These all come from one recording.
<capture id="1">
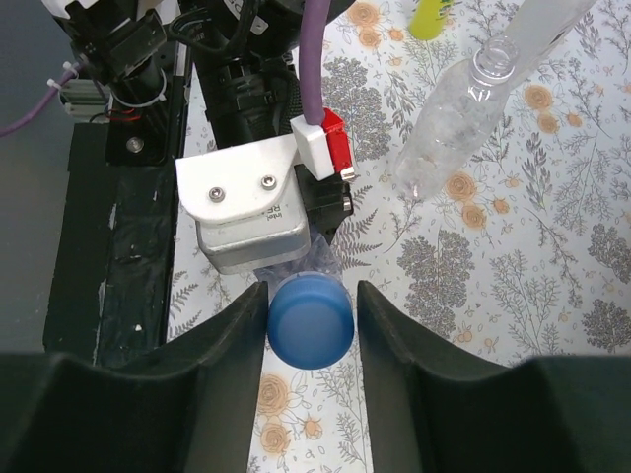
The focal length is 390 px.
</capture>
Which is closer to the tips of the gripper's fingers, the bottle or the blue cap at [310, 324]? The blue cap.
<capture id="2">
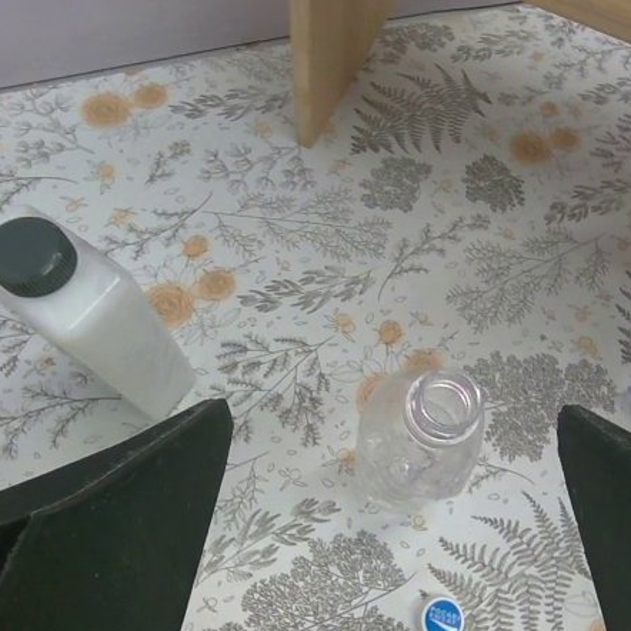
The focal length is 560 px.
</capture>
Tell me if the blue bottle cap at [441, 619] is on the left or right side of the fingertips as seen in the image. Right.
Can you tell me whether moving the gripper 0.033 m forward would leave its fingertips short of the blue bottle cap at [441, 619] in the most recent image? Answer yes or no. No.
